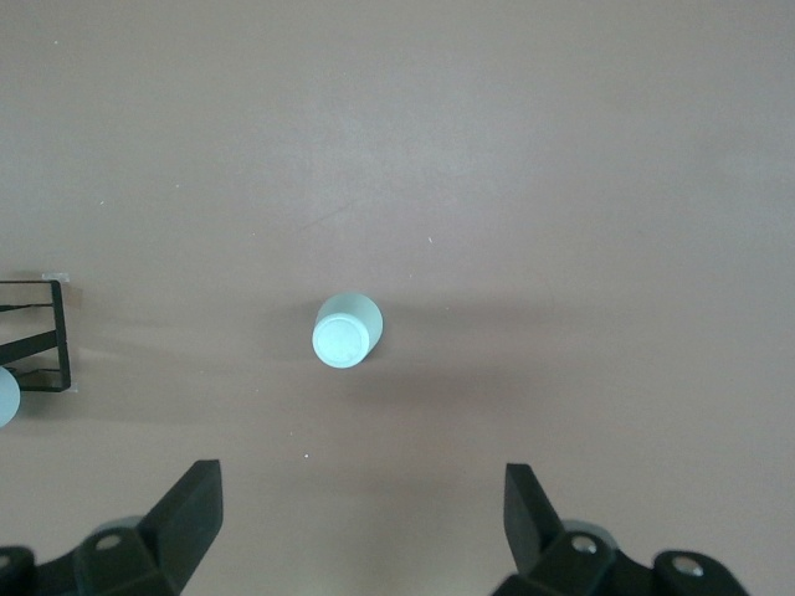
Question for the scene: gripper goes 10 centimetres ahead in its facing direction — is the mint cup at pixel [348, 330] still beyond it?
yes
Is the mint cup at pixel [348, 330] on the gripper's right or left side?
left
